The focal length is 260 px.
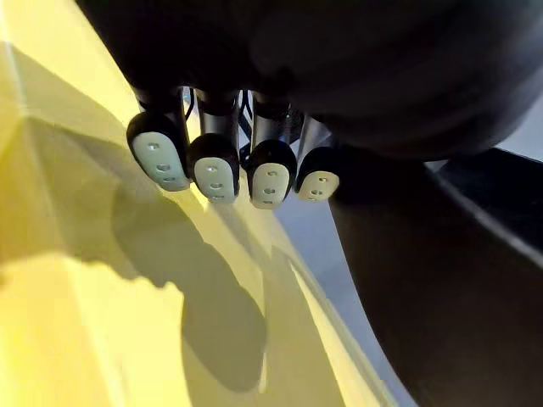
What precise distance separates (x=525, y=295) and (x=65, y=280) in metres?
0.135

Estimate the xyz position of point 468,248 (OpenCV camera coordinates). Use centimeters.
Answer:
(4.7, 0.9, 6.4)

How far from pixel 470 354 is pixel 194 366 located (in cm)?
9.2

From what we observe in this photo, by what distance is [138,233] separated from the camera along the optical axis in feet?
0.417

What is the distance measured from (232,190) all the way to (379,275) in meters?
0.073

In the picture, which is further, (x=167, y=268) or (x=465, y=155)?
(x=167, y=268)

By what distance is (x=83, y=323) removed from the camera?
0.277ft

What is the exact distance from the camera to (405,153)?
0.253 ft

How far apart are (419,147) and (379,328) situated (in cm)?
6.6

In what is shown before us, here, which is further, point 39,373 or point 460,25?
point 39,373

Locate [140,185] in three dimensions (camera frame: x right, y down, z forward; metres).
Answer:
(-0.076, -0.015, 0.143)

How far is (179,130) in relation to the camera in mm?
102

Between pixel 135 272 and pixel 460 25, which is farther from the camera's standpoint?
pixel 135 272

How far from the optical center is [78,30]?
19.5cm

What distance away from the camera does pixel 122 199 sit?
130mm

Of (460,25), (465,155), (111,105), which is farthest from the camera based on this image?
(111,105)

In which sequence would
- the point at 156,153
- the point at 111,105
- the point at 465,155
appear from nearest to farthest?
the point at 465,155 → the point at 156,153 → the point at 111,105

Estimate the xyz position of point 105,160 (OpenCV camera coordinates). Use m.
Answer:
(-0.091, -0.027, 0.137)

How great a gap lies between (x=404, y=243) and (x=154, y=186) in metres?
0.132

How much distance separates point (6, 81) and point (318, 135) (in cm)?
13.3

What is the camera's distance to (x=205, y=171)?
10.4 centimetres

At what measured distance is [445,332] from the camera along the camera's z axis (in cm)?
7.1

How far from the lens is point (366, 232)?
0.099m
